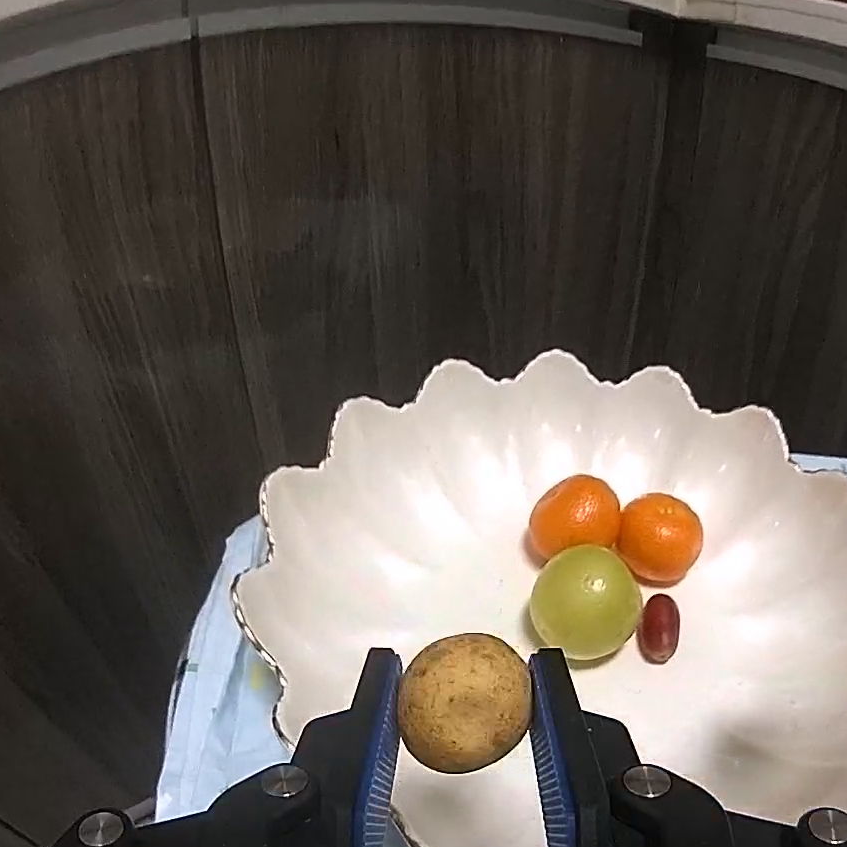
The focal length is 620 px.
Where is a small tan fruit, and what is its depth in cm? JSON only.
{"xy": [468, 685], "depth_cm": 10.2}
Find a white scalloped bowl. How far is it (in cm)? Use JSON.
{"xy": [396, 540], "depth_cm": 29.9}
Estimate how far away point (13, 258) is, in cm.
24.5
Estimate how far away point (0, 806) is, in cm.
41.7
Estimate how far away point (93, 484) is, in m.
0.354
